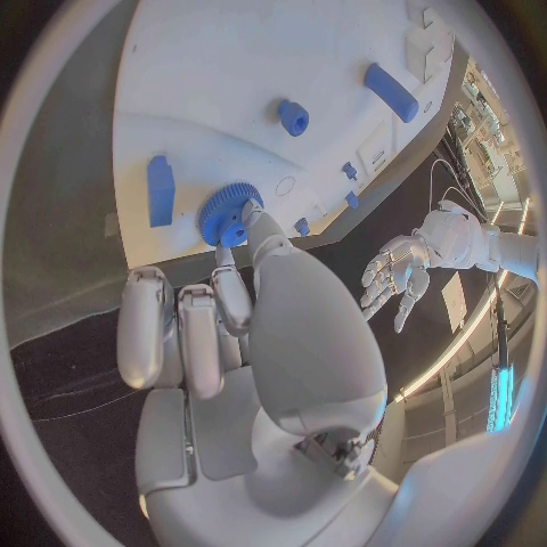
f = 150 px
Input: Please tell me the depth of the spot at pixel (161, 252) as seen from the camera. (in cm) Answer in a sentence.
Output: The spot at pixel (161, 252) sits about 11.8 cm away.
Input: Can you tell if the spot at pixel (244, 201) is more than 25 cm away from the camera?
Output: no
Input: If you measured from the camera, how much farther would the spot at pixel (311, 215) be than the spot at pixel (205, 133)? (in cm) Tell me briefly.
Output: 19.3 cm.
Input: What's the camera's distance to the spot at pixel (385, 222)? (in cm) Answer in a sentence.
Output: It's 58.8 cm away.
Input: the depth at the spot at pixel (226, 189)? (in cm) Tell me briefly.
Output: About 10.7 cm from the camera.
Input: Could you work out the distance between the spot at pixel (385, 222) and the spot at pixel (226, 189)? (in cm) Tell me briefly.
Output: Roughly 77.0 cm in a straight line.
